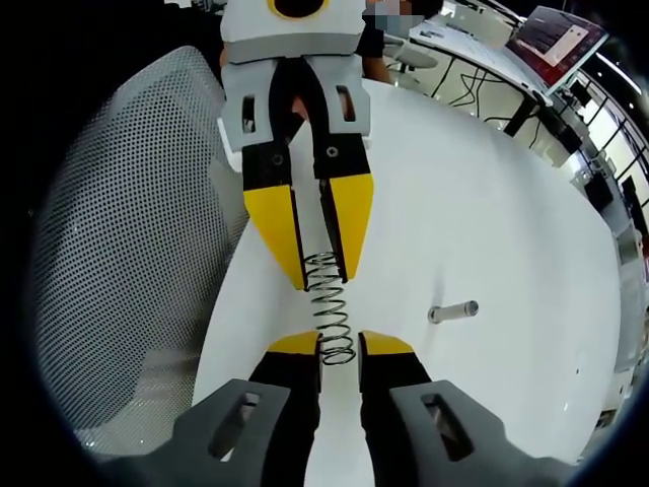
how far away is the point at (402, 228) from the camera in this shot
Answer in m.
The depth is 0.210 meters.

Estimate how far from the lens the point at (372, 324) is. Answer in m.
The depth is 0.172 meters.

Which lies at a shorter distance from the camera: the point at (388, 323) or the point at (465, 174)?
The point at (388, 323) is in front.

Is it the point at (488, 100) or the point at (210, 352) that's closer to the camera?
That would be the point at (210, 352).

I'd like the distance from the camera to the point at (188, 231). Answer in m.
It's about 0.167 meters away.

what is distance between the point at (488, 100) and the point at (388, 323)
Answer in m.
3.339 meters

